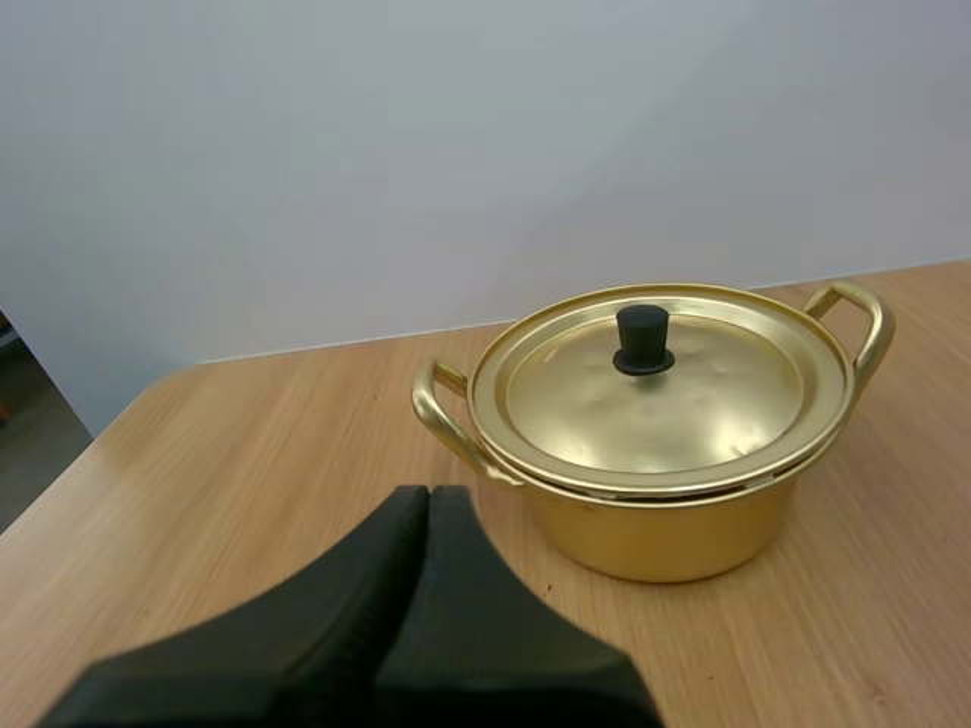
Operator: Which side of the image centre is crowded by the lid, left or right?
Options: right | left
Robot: right
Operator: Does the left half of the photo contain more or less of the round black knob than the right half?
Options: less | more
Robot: less
